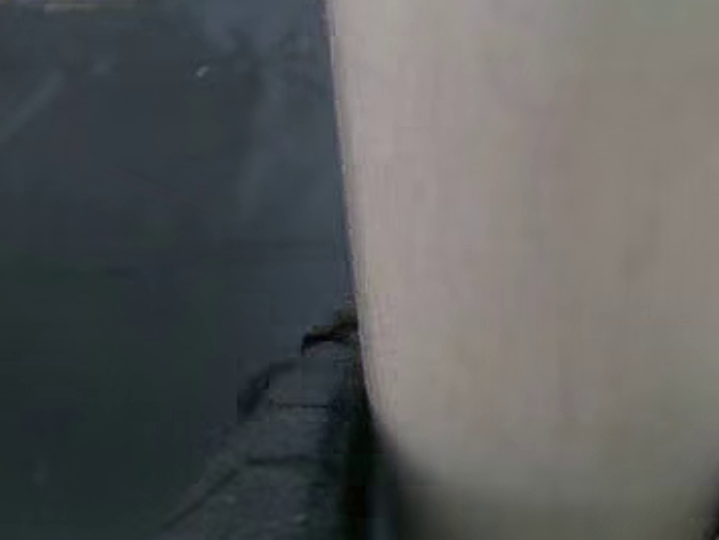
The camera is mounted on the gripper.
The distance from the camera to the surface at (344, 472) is 3 inches.
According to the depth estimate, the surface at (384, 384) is 3 inches from the camera.
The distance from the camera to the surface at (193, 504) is 3 inches.
